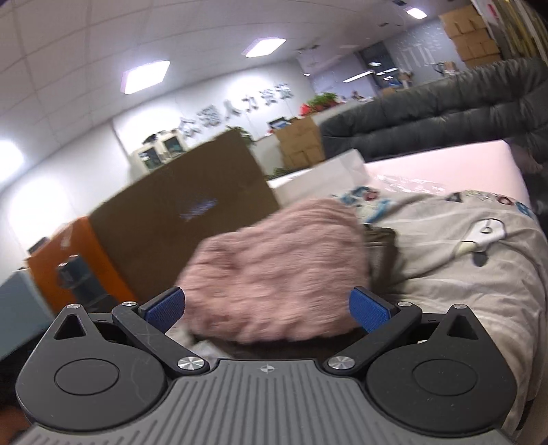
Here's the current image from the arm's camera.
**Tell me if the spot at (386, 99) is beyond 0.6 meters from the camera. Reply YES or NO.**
YES.

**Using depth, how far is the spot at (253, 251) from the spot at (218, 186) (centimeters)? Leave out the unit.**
35.1

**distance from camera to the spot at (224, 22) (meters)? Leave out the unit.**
2.487

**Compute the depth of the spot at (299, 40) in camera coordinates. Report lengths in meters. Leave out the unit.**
4.113

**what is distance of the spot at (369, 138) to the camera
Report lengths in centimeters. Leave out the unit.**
156.1

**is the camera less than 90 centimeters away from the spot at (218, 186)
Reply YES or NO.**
YES.

